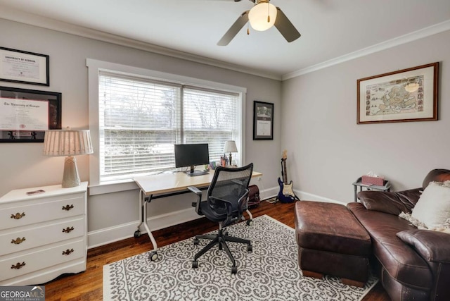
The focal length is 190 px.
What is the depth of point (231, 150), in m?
3.006
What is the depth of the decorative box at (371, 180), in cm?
253.9
